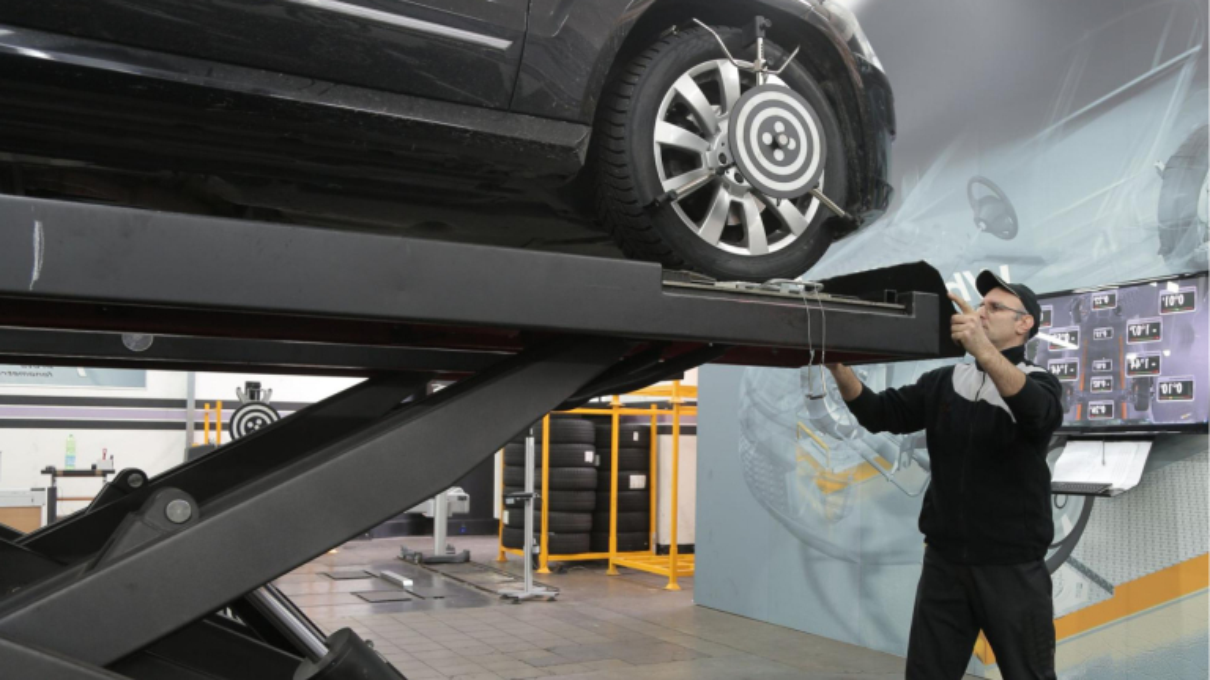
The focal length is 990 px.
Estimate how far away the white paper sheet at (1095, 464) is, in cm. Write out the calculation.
Opposite edges: (1052, 467), (1145, 466)
Physical span ≈ 36.4 cm
Span in the image = √((1145 − 1052)² + (467 − 466)²) = 93 px
Depth = focal length × physical span ÷ span in the image = 990 × 36.4 ÷ 93 = 387.5 cm
